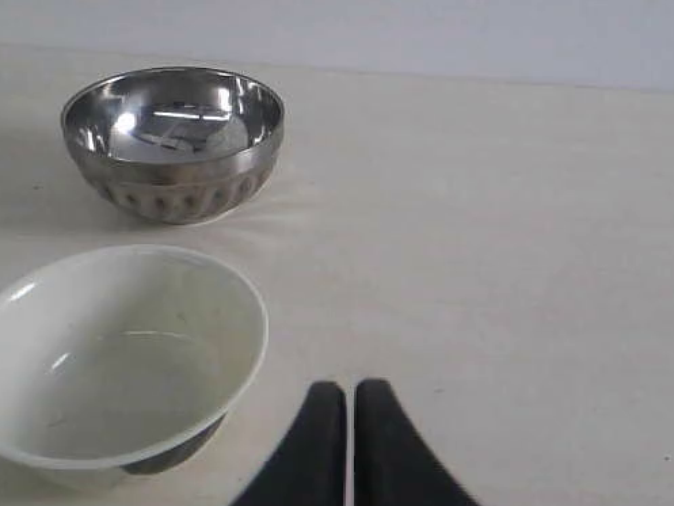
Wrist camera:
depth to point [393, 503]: 78 mm
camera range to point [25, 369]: 311 mm
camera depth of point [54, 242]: 429 mm
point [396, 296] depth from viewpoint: 401 mm
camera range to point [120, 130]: 453 mm
